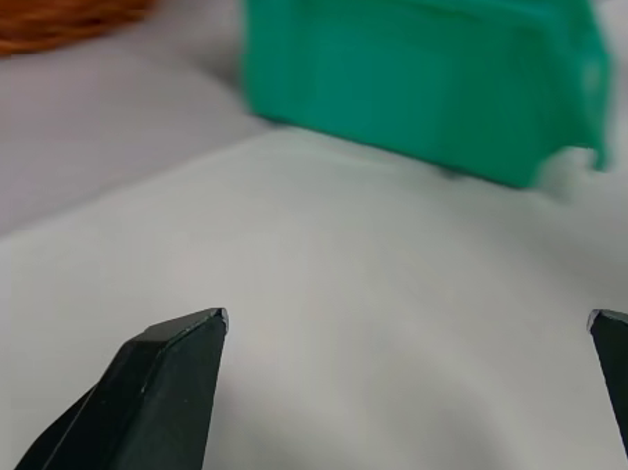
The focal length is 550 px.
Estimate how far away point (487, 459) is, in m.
0.149
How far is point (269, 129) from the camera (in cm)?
25.8
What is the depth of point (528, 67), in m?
0.200
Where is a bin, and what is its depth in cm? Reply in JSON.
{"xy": [437, 63], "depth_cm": 21.1}
